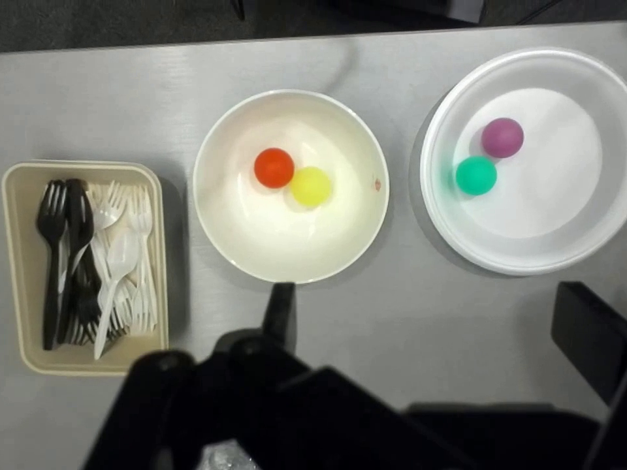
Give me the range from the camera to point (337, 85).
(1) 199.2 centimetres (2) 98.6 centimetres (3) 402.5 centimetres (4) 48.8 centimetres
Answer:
4
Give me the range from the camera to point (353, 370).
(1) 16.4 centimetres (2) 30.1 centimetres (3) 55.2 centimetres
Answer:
3
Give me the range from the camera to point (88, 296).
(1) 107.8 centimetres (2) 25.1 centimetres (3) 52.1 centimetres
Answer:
3
